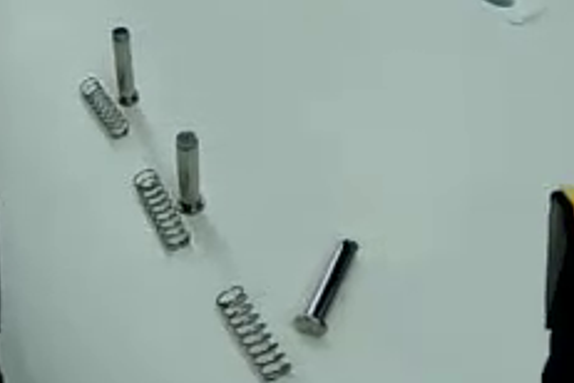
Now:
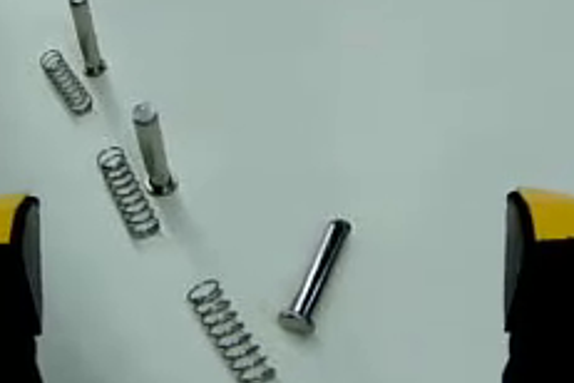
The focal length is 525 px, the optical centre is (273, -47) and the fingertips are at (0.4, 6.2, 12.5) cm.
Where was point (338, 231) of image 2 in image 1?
[347, 249]
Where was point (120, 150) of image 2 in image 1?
[154, 172]
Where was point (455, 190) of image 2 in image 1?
[455, 219]
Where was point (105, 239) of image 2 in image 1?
[139, 249]
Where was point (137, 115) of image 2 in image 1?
[180, 142]
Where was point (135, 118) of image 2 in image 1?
[178, 144]
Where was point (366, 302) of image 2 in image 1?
[374, 312]
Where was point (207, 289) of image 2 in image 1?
[233, 294]
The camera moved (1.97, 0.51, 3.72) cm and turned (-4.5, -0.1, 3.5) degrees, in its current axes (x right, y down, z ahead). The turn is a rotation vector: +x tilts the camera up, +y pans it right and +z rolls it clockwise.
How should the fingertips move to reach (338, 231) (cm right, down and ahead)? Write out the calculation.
Same point in image 1: (347, 249)
Lens distortion: too large to triangulate
Estimated depth ~ 21.8 cm
Right of the camera ~ 3.0 cm
Down from the camera ~ 12.9 cm
From the fingertips = (right, down, depth) - fingertips = (3.0, 12.9, 21.8) - (0.4, 6.2, 12.5) = (2.6, 6.7, 9.3) cm
Between the fingers? no
